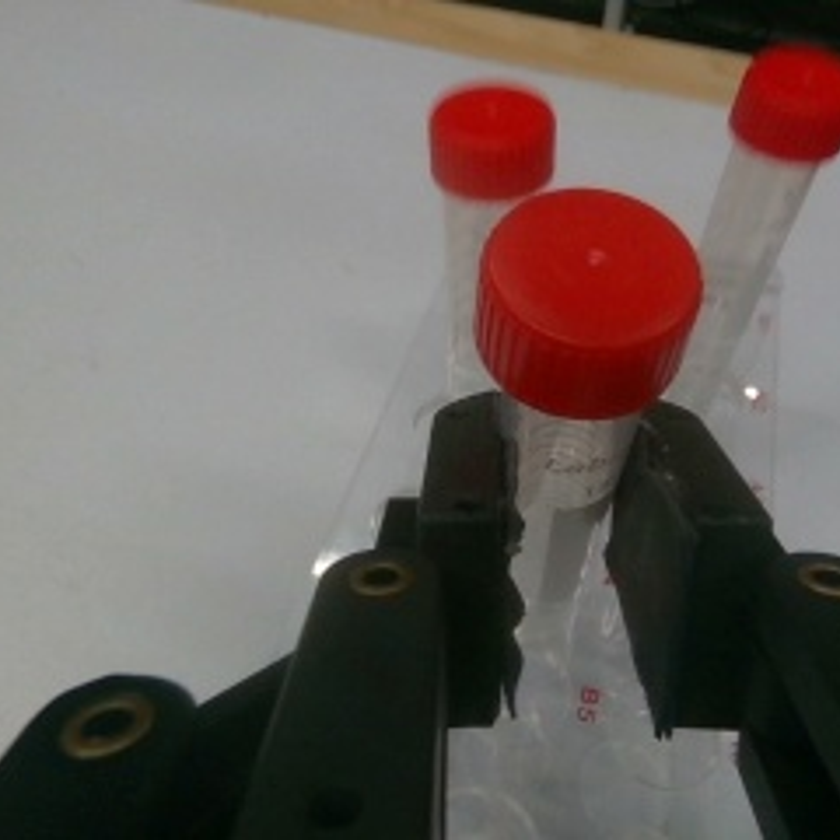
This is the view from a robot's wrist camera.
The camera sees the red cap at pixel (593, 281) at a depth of 67 mm.
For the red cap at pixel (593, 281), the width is 19 mm.
